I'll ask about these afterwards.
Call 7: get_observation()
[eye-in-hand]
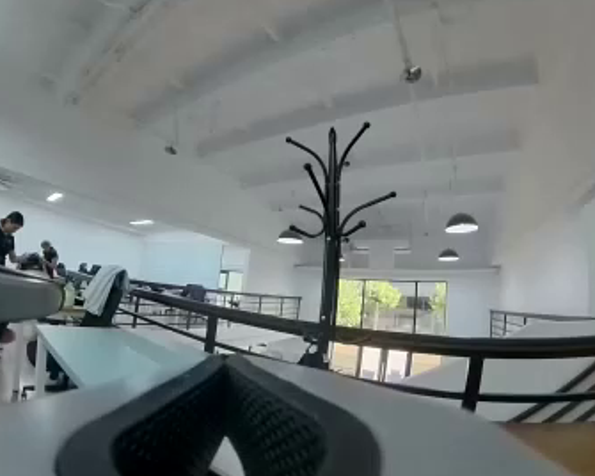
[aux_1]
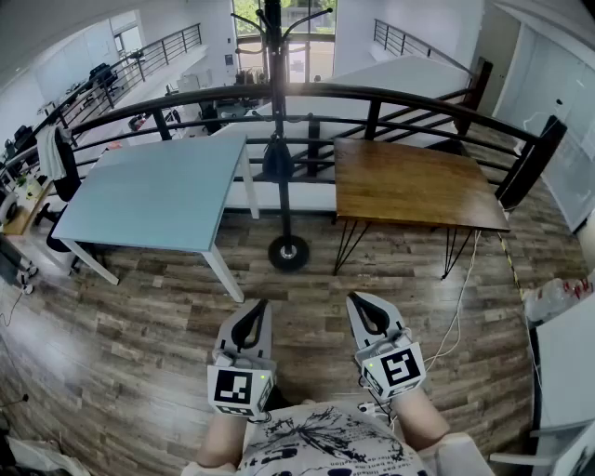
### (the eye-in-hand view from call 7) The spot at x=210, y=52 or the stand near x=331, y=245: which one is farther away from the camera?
That's the spot at x=210, y=52.

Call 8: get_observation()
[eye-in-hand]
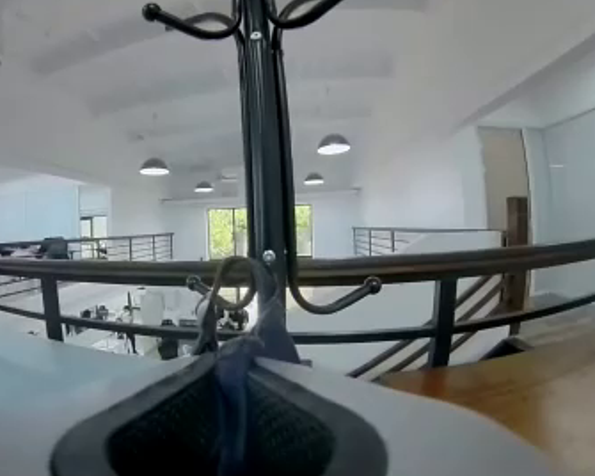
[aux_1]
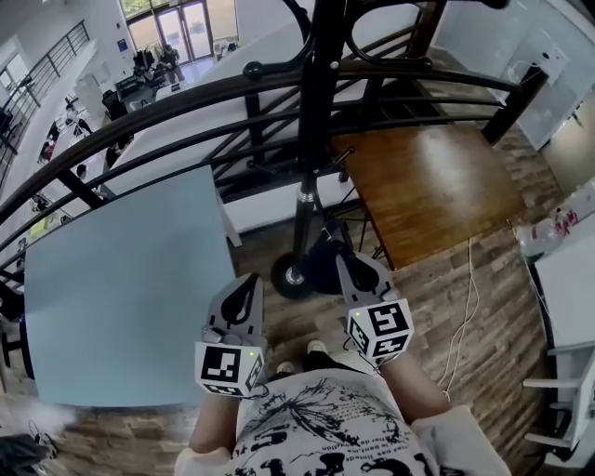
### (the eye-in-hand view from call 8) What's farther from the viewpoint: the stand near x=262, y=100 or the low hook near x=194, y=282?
The low hook is the farther one.

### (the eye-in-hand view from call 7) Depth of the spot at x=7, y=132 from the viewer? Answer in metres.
It's roughly 1.99 m from the lens.

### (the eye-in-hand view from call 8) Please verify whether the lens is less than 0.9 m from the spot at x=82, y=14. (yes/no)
no

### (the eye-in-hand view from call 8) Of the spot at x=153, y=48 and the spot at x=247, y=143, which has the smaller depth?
Closer: the spot at x=247, y=143

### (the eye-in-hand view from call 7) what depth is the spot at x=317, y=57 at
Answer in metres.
It's about 2.67 m away.

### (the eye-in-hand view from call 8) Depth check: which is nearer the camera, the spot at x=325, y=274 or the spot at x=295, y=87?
Should be the spot at x=325, y=274.

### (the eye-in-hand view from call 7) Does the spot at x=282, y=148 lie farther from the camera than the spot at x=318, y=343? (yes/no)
yes

